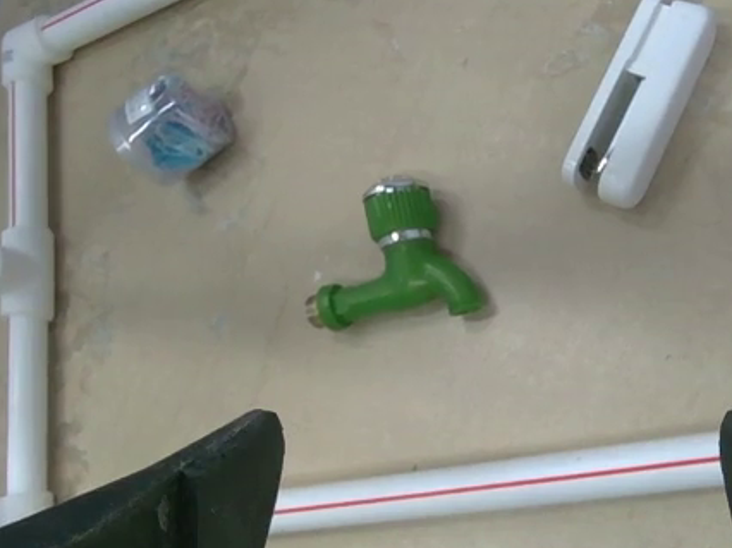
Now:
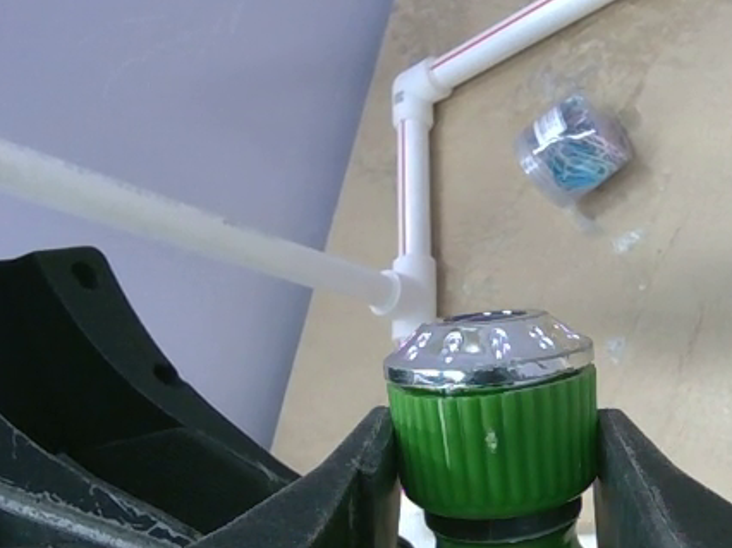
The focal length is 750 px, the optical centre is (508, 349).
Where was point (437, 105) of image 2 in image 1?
[56, 68]
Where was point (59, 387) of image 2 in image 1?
out of view
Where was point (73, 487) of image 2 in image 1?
moved
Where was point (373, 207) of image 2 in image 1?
out of view
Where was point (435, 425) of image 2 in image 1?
moved
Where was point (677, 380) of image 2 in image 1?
[266, 354]
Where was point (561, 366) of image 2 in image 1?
moved
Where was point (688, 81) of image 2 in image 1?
[283, 69]
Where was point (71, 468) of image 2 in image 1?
moved
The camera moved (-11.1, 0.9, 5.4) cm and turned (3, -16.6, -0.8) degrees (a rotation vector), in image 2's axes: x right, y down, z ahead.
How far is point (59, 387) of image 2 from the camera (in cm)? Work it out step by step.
Match in image 1: out of view, so can't triangulate
Estimated depth ≈ 16.5 cm
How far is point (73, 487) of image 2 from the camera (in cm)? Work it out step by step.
Match in image 1: it moved, so can't triangulate
Estimated depth ≈ 13.8 cm
